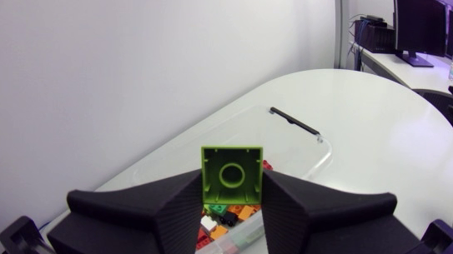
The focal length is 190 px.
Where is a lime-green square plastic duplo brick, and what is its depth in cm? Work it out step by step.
Position in the image: (232, 177)
Edges: (231, 146), (231, 204)
Size in the image = 204 - 146 = 58 px
True size ≈ 3.4 cm
Distance from the camera = focal length · true size / size in the image = 190 · 3.4 / 58 = 11.1 cm
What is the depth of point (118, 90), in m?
0.454
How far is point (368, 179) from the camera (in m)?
0.357
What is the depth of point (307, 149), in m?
0.297
